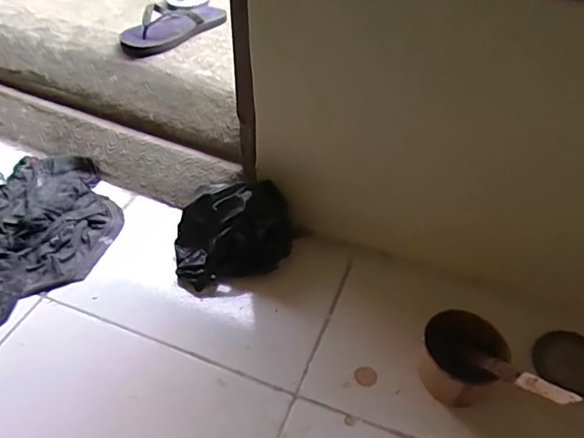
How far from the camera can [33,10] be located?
107.8 centimetres

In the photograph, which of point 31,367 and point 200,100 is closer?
point 31,367

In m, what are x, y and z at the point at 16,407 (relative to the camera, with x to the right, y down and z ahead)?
(-0.344, 0.235, 0.629)

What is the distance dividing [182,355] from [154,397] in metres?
0.064

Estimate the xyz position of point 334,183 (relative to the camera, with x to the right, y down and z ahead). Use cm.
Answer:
(6.7, -5.6, 79.8)

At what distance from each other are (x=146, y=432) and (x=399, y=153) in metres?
0.511

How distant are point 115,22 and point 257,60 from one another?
55.0cm

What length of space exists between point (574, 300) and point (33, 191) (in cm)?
86.8

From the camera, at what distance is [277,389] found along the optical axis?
0.647 m

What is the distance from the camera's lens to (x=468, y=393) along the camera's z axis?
0.606 metres

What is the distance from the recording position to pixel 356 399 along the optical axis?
64.1 centimetres

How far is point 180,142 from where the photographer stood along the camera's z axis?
2.966 feet

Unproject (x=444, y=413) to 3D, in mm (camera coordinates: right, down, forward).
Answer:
(190, 243, 629)

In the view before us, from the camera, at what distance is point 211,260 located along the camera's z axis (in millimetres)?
757

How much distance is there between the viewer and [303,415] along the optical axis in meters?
0.624

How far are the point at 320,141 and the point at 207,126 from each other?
21.4 cm

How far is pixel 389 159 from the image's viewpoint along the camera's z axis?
29.92 inches

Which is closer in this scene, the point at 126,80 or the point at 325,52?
the point at 325,52

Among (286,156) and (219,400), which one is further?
(286,156)

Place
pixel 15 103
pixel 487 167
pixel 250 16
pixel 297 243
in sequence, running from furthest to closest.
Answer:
1. pixel 15 103
2. pixel 297 243
3. pixel 487 167
4. pixel 250 16

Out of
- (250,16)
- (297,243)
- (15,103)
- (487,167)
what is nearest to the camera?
(250,16)

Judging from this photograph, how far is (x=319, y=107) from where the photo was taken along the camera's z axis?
0.744 m

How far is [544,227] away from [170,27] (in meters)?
0.783
